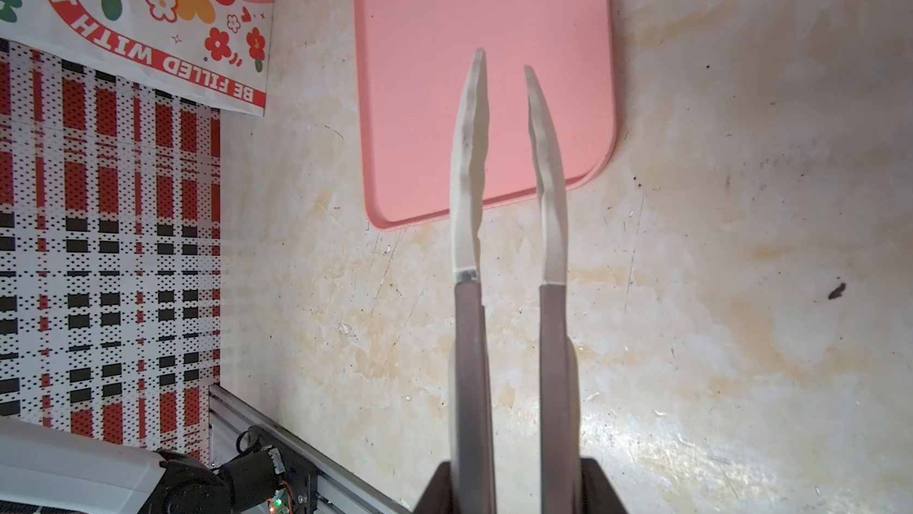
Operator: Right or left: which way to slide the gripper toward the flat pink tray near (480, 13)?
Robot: Left
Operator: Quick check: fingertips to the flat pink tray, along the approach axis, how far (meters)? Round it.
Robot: Around 0.29 m
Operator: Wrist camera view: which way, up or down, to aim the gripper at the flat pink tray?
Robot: Up
